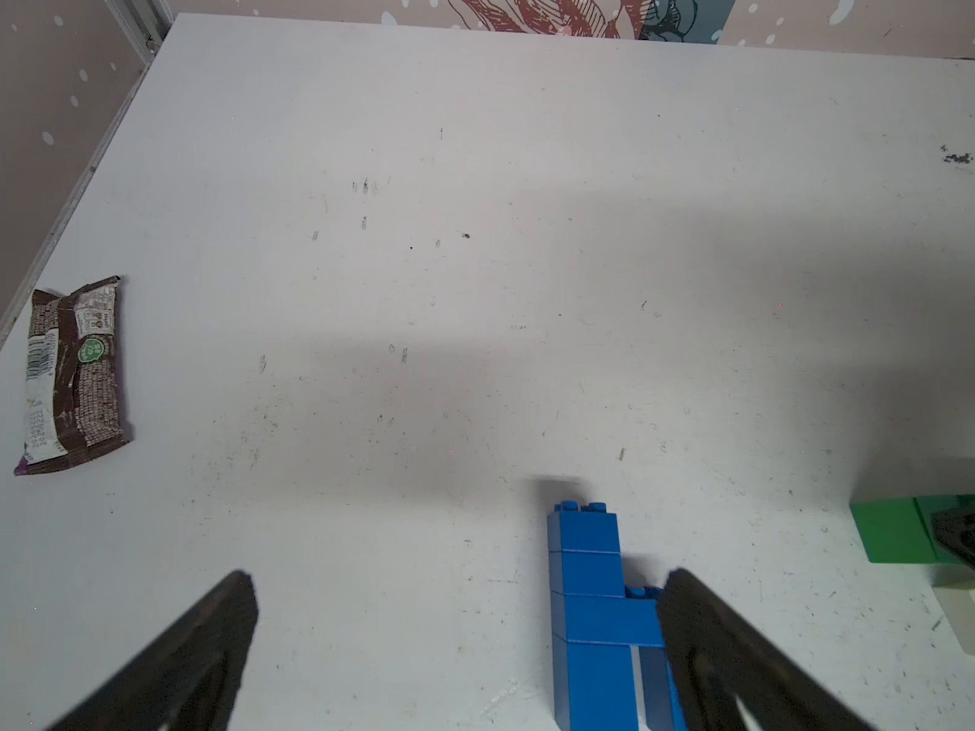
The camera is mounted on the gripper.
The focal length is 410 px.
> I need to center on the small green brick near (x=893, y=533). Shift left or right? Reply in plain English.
Relative to the gripper, the small green brick near (x=893, y=533) is on the right.
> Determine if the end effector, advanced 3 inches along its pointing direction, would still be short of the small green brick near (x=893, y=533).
Yes.
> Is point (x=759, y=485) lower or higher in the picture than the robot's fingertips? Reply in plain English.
In the picture, point (x=759, y=485) appears higher than the robot's fingertips.
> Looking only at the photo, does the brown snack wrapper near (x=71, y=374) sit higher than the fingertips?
Yes.
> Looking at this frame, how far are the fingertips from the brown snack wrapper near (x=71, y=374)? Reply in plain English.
The brown snack wrapper near (x=71, y=374) is located 30.3 centimetres from the end effector's fingertips.
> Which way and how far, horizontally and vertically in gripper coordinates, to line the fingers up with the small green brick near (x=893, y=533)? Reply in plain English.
Aligning the claw with the small green brick near (x=893, y=533) in the end effector's frame takes 25.1 centimetres right and 10.4 centimetres down.
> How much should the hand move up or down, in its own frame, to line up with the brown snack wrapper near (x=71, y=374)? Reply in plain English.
The up/down move of the end effector in its own frame that lines it up with the brown snack wrapper near (x=71, y=374) is 4.3 centimetres down.
